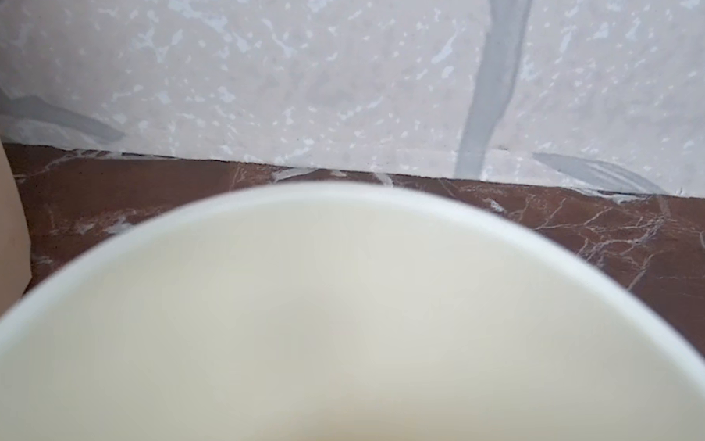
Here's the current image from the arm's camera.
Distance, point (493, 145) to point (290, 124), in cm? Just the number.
13.8
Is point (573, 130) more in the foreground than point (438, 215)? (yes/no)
no
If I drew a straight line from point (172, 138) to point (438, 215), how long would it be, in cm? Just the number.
32.7
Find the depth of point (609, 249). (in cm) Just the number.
31.9
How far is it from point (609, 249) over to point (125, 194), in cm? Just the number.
29.3
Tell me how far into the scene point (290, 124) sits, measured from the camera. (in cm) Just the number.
35.4
